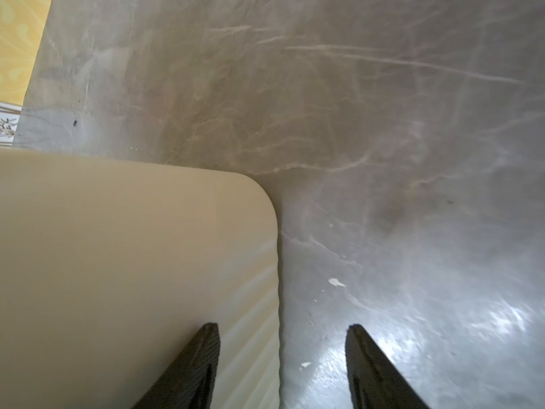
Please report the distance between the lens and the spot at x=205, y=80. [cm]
18.9
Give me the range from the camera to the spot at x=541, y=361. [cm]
10.3
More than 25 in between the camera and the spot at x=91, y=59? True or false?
False
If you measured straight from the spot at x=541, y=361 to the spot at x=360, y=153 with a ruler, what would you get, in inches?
4.9
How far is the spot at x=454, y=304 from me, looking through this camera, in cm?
11.8
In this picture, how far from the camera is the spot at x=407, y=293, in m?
0.129
